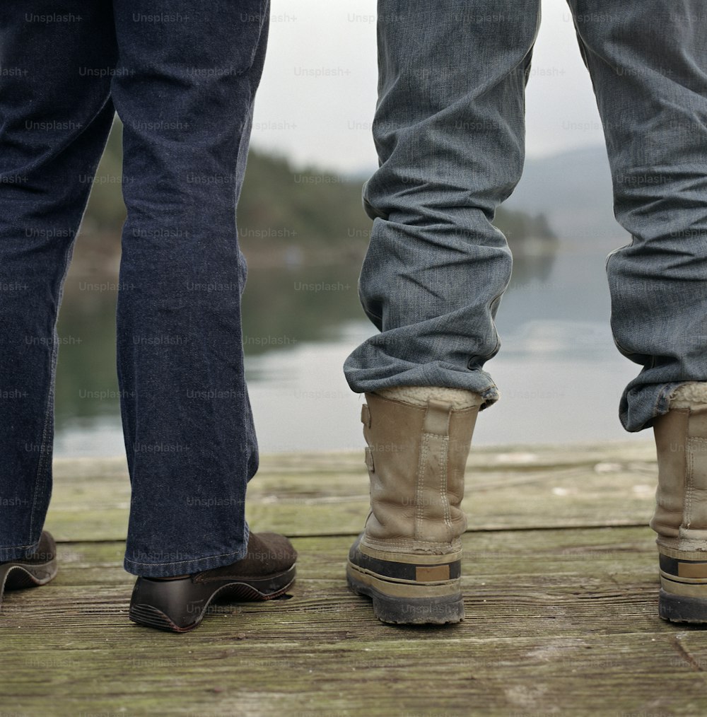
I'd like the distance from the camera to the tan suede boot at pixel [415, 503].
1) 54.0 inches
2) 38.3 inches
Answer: 1
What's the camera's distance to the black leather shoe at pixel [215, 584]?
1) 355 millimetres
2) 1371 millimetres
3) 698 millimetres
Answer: 2
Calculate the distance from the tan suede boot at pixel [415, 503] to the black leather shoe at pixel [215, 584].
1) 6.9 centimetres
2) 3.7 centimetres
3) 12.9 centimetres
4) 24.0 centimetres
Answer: 4
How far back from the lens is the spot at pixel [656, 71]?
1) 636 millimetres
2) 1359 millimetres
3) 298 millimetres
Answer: 2
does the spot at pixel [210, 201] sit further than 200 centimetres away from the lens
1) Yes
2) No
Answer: 2
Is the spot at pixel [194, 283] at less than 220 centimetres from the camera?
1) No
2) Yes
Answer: 2
